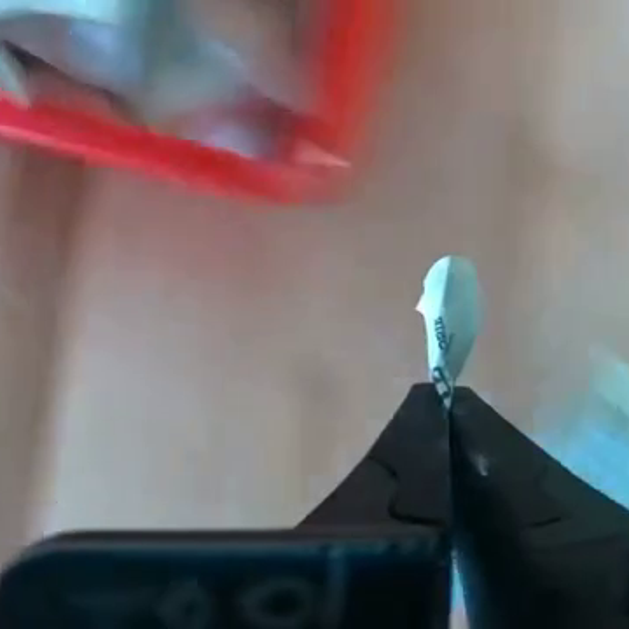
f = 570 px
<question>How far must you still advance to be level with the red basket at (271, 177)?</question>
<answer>1 inch.</answer>
